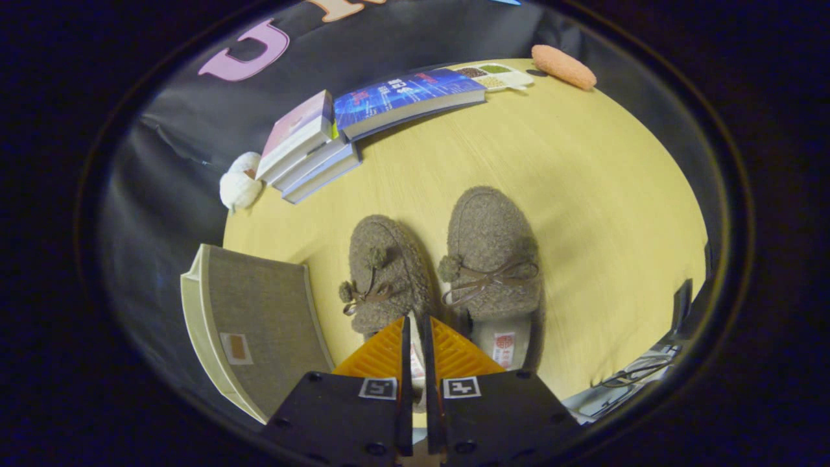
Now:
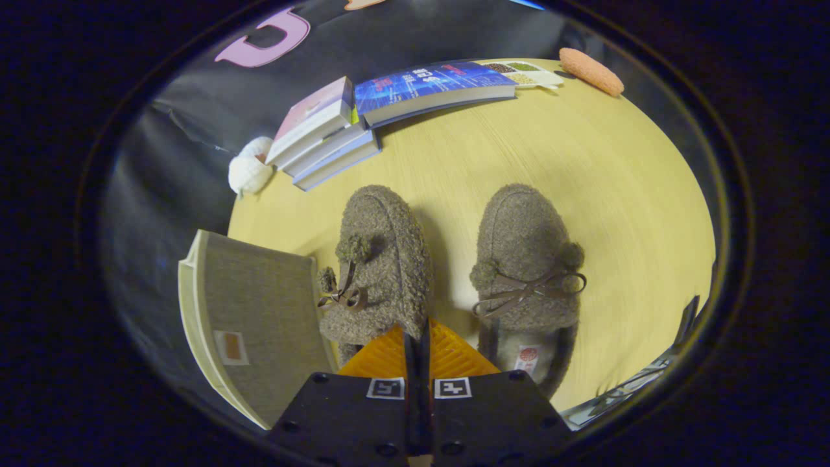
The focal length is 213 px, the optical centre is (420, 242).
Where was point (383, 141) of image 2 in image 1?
[363, 153]
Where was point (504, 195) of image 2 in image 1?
[468, 197]
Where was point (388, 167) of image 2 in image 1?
[368, 178]
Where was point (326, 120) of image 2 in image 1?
[309, 136]
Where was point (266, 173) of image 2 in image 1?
[255, 188]
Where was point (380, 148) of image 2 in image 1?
[360, 160]
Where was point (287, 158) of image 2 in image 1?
[275, 174]
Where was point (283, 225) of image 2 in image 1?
[275, 237]
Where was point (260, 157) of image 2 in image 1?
[249, 172]
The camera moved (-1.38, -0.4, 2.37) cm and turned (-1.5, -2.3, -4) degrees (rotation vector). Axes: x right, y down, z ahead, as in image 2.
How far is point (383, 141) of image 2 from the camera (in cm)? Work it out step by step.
Match in image 1: (363, 153)
Lens distortion: too large to triangulate
Depth by eye ≈ 31.0 cm
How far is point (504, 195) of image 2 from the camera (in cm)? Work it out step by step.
Match in image 1: (468, 197)
Lens distortion: too large to triangulate
Depth by eye ≈ 16.2 cm
